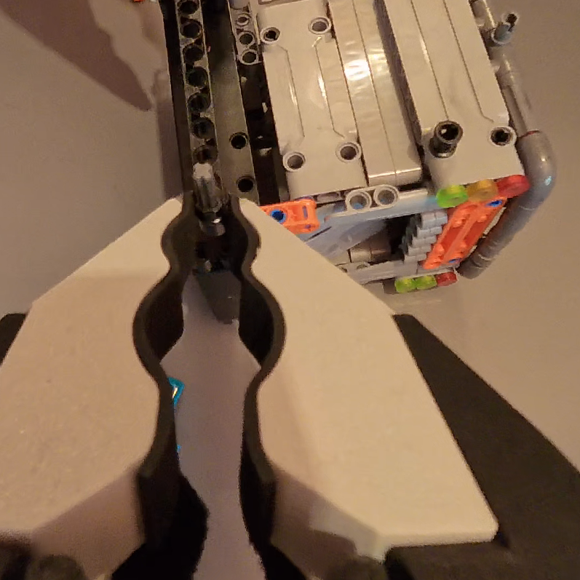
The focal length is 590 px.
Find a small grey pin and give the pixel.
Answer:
(205, 186)

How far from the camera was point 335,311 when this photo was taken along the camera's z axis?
0.098 m

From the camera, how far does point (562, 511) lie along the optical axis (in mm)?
73

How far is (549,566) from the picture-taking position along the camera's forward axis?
67 mm

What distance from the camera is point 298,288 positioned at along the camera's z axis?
0.333ft

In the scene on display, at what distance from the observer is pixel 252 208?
0.124m

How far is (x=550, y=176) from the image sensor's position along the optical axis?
0.557 ft
